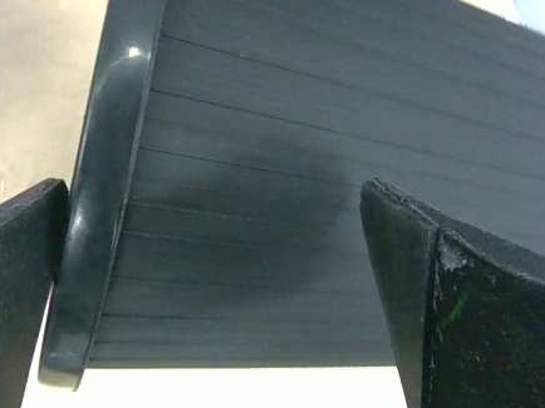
Operator: Horizontal alignment with the tipped dark bin at (309,155) requires moving which way, left or right?
A: right B: left
Robot: A: right
Operator: Along the approach axis only, how far from the fingertips to the tipped dark bin at (309,155)?
Robot: 24 mm.
